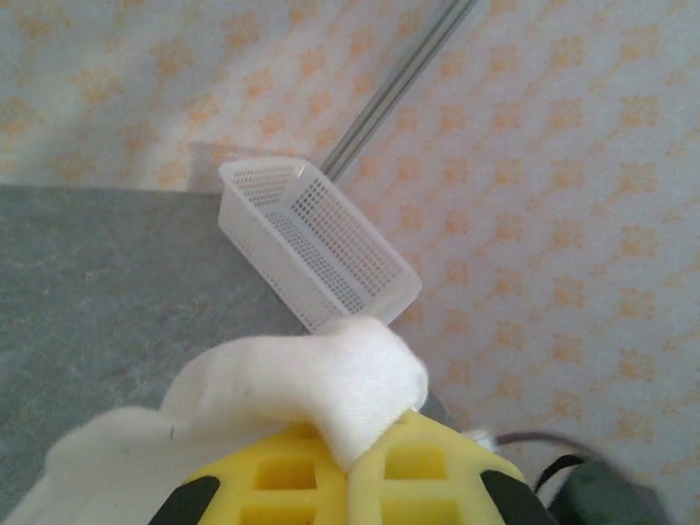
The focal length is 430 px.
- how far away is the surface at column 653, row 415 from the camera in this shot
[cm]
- Maybe 63.6 cm.
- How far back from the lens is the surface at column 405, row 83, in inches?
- Its depth is about 31.5 in.
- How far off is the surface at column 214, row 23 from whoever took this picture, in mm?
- It's 526 mm away.
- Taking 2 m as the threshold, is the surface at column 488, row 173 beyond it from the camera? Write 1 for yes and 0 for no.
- 0
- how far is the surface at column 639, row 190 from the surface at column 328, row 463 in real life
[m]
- roughly 0.713 m
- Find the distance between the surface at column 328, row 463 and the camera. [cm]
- Roughly 6.8 cm.
